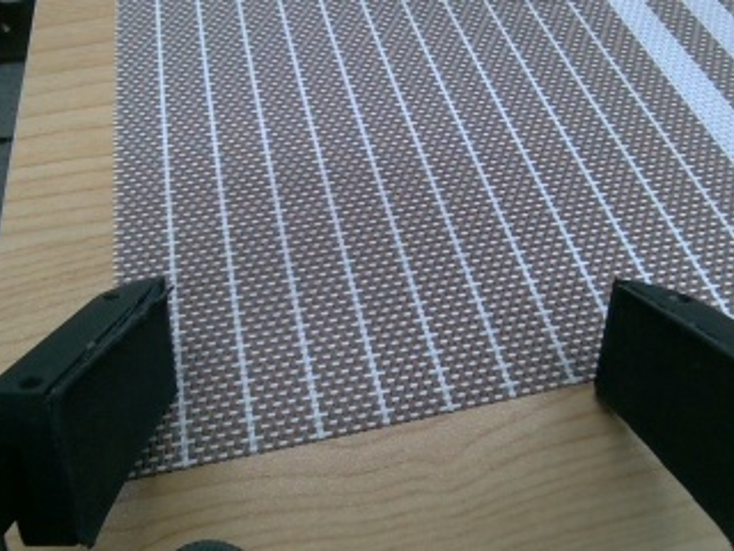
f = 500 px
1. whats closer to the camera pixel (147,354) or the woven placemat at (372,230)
Pixel (147,354).
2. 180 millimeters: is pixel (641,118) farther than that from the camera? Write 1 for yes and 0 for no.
0
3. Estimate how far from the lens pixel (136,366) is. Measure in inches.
2.9 inches.
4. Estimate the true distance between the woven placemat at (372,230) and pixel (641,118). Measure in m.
0.081 meters.
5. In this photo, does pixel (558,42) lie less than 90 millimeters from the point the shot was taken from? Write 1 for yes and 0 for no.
0
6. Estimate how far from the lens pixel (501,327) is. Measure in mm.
106 millimeters.
